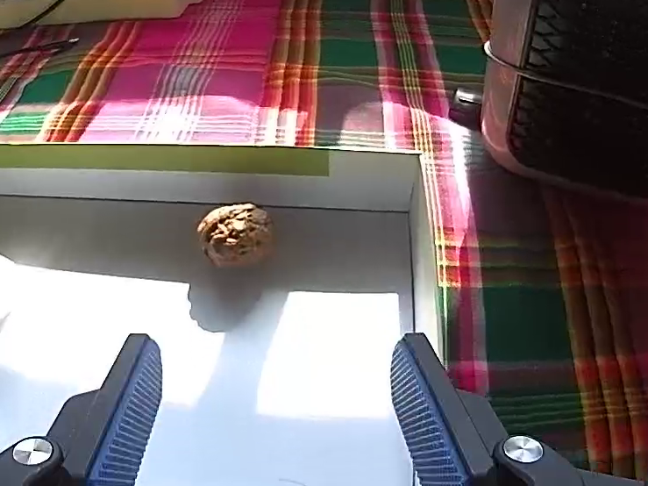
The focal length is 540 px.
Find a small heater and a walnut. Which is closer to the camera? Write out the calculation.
Small heater: pixel (618, 42), depth ≈ 17.0 cm
Walnut: pixel (233, 232), depth ≈ 20.2 cm
Comparison: 17.0 < 20.2
Closer: small heater
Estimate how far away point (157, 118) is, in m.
0.294
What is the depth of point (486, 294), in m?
0.203
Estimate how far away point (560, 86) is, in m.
0.192
